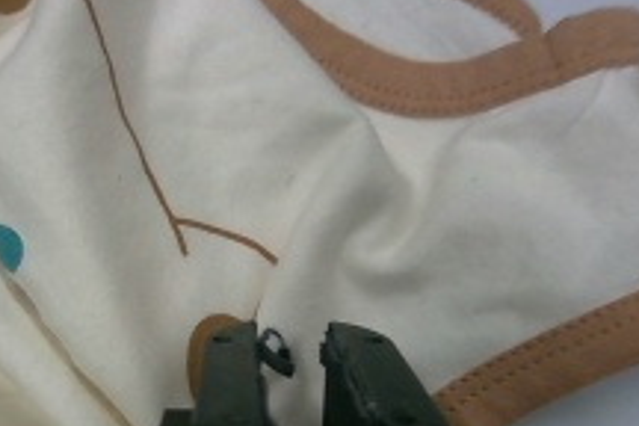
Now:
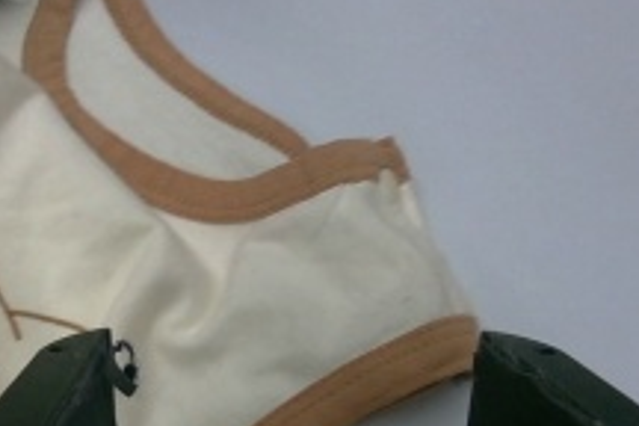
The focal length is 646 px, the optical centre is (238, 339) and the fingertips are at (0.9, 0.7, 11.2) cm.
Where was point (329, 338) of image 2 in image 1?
[579, 272]
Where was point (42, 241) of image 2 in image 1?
[212, 131]
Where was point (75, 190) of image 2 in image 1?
[255, 68]
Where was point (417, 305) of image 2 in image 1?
out of view
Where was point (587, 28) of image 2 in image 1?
out of view
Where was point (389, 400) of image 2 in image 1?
out of view
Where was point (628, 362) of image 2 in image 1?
out of view
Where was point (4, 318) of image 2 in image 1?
[168, 227]
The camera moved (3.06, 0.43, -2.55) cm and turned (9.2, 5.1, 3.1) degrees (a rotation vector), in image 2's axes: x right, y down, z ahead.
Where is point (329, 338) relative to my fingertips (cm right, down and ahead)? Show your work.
Same point in image 1: (579, 272)
Lens distortion: small
Without the rotation = (579, 272) rotated by (-9.2, -5.1, -3.1) degrees = (506, 361)
Parallax in x = 506 − 329 = 177 px
Pixels from centre = 506 − 238 = 268 px
Depth = (focal length × move right − pixels from centre × move ahead) ÷ parallax = (646 × 3.06 − 268 × (-2.55)) ÷ 177 = (1976.76 − (-683.4)) ÷ 177 = 2660.16 ÷ 177 = 15.0 cm
Right of the camera = (x − centre x) × depth ÷ focal length = (329 − 238) × 15.0 ÷ 646 = 2.1 cm
Down from the camera = (y − centre y) × depth ÷ focal length = (338 − 339) × 15.0 ÷ 646 = 0.0 cm
Offset = (right, down, depth) − fingertips = (2.1, 0.0, 15.0) − (0.9, 0.7, 11.2) = (1.2, -0.7, 3.8) cm
Between the fingers? no
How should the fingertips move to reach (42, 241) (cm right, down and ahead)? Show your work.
Same point in image 1: (212, 131)
Lens distortion: small
Without the rotation = (212, 131) rotated by (-9.2, -5.1, -3.1) degrees = (148, 243)
Parallax in x = 148 − 42 = 106 px
Pixels from centre = 148 − 238 = -90 px
Depth = (focal length × move right − pixels from centre × move ahead) ÷ parallax = (646 × 3.06 − (-90) × (-2.55)) ÷ 106 = (1976.76 − 229.5) ÷ 106 = 1747.26 ÷ 106 = 16.5 cm
Right of the camera = (x − centre x) × depth ÷ focal length = (42 − 238) × 16.5 ÷ 646 = -5.0 cm
Down from the camera = (y − centre y) × depth ÷ focal length = (241 − 339) × 16.5 ÷ 646 = -2.5 cm
Offset = (right, down, depth) − fingertips = (-5.0, -2.5, 16.5) − (0.9, 0.7, 11.2) = (-5.9, -3.2, 5.3) cm
Between the fingers? no
